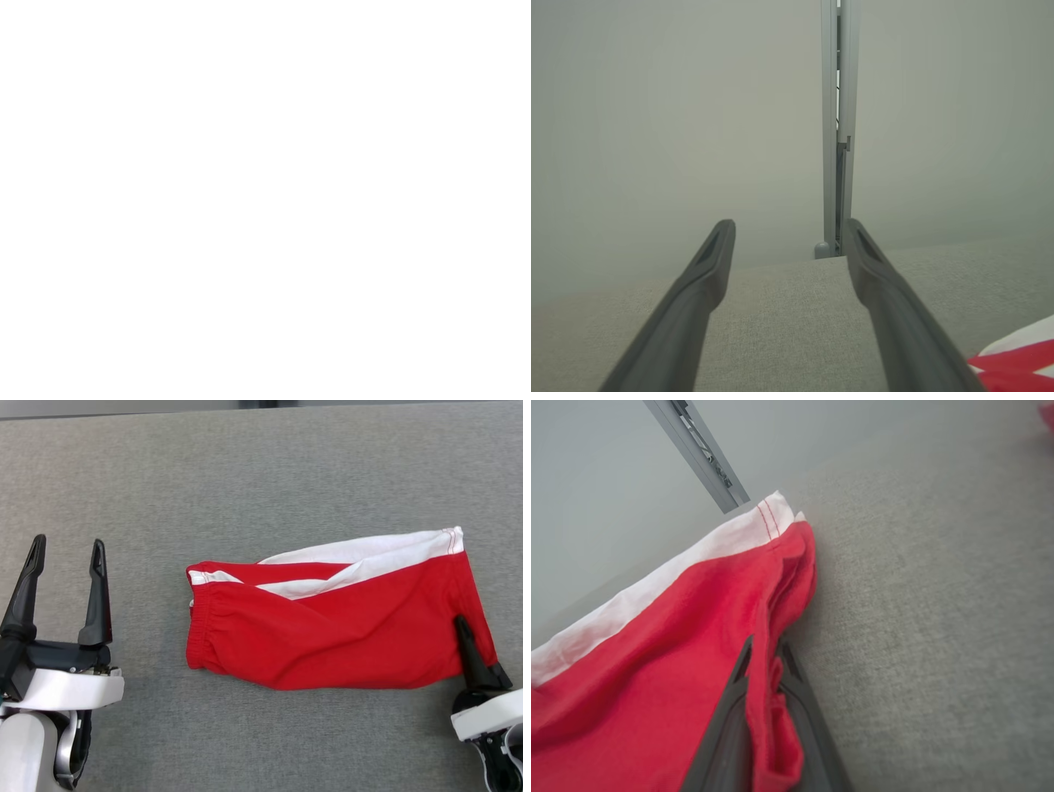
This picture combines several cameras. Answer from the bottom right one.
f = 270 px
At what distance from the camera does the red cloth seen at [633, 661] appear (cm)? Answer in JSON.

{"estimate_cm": 13.4}

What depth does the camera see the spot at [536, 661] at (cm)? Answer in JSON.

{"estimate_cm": 15.3}

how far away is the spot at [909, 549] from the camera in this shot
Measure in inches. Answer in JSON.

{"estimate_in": 5.4}

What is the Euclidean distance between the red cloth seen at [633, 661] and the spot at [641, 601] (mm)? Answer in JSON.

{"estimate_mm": 40}

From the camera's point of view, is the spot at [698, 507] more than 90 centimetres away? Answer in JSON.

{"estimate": false}

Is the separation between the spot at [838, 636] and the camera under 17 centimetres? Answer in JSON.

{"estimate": true}

